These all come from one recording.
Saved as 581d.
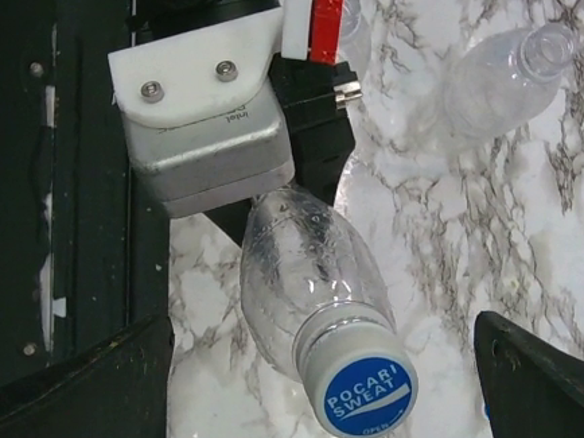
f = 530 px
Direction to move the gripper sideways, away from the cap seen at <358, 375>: left.
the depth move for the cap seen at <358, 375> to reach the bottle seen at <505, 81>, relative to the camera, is farther
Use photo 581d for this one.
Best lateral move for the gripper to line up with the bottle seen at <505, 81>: right.
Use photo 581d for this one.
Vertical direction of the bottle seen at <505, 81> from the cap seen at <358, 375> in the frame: up
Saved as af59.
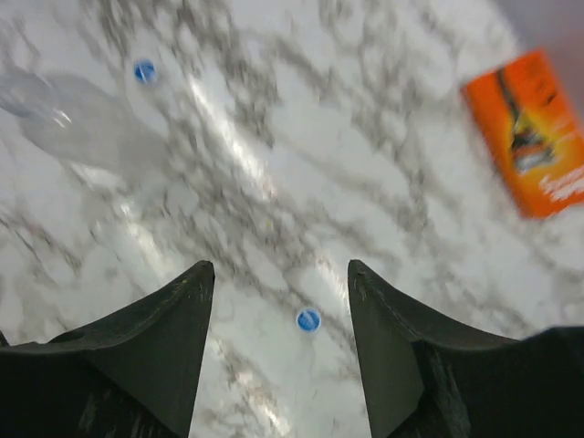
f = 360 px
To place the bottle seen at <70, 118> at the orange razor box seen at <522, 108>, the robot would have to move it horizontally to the right in the image.
